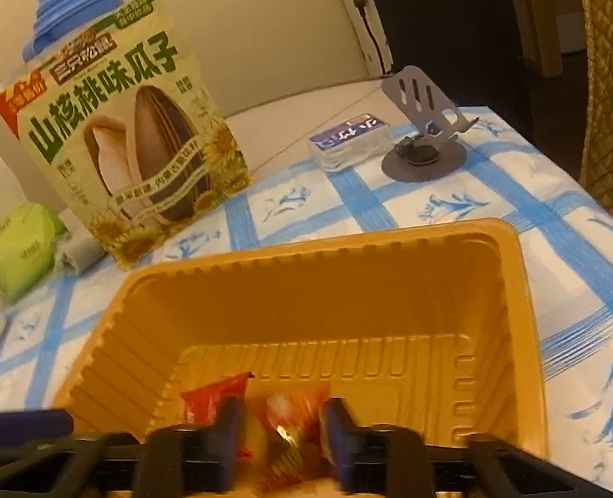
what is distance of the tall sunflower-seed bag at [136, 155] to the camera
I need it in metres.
0.434 m

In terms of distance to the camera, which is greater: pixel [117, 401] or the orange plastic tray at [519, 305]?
pixel [117, 401]

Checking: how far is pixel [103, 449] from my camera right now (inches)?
3.1 in

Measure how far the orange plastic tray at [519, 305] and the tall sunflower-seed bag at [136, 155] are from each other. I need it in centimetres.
38.4 cm

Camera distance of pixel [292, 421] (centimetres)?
13.0 cm

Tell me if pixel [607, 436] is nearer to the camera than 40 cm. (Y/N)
Y

